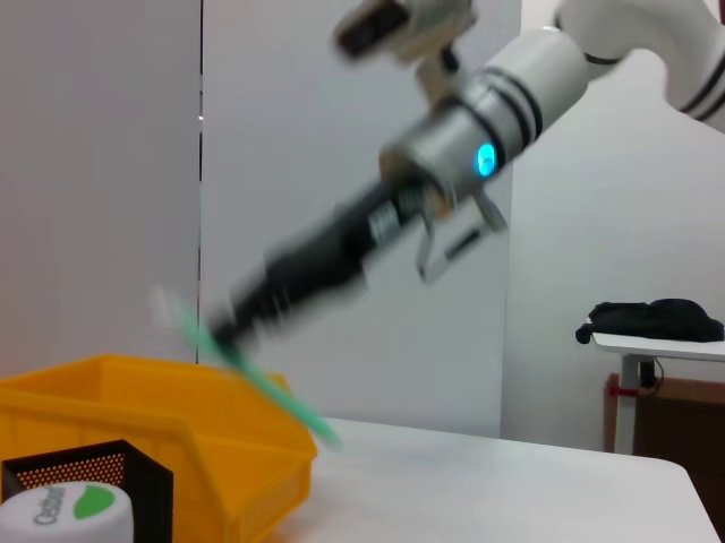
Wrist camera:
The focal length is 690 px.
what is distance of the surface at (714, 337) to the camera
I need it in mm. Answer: 1930
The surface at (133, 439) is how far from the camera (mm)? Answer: 459
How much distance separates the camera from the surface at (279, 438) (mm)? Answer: 563
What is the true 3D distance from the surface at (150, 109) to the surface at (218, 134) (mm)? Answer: 112
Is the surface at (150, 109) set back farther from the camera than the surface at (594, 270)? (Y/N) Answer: N.
